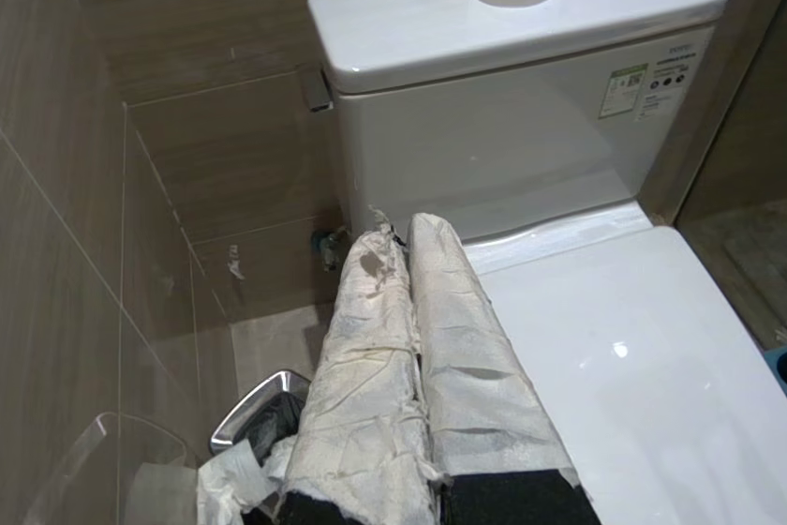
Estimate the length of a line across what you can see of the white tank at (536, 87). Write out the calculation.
Real size ≈ 40.3 cm
Endpoints: (340, 124), (702, 56)
Size in the image = sqrt((702 - 340)^2 + (124 - 56)^2) = 368 px
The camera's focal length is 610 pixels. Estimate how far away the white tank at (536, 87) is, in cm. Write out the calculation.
Depth = focal length * real size / size in the image = 610 * 40.3 / 368 = 66.8 cm
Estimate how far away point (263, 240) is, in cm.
112.3
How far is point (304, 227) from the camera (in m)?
1.13
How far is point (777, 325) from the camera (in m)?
1.11
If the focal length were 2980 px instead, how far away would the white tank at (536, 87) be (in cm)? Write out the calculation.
Depth = focal length * real size / size in the image = 2980 * 40.3 / 368 = 326.3 cm
